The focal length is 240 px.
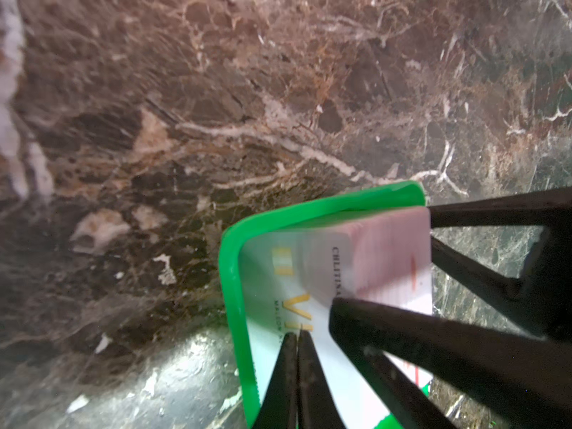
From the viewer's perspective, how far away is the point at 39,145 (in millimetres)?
77

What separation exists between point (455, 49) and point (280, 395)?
0.236 metres

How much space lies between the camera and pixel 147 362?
0.100 meters

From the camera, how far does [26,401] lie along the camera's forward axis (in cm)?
8.4

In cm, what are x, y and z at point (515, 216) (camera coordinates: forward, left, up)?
(9.8, -9.7, -0.1)

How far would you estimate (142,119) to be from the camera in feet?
0.292

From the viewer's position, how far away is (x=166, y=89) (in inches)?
3.59

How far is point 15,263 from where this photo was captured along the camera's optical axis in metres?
0.079

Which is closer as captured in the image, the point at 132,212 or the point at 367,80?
the point at 132,212

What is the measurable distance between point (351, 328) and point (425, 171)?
0.140 metres

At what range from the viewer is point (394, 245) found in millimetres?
98

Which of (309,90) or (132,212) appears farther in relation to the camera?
(309,90)

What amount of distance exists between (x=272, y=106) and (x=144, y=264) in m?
0.083

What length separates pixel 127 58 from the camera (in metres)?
0.085

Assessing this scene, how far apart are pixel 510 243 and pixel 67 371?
0.375 m

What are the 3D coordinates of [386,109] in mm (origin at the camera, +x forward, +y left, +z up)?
(147, -63, 62)

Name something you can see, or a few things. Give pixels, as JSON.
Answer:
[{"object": "white gold-printed card", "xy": [278, 282]}]

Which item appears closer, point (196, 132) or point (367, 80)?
point (196, 132)
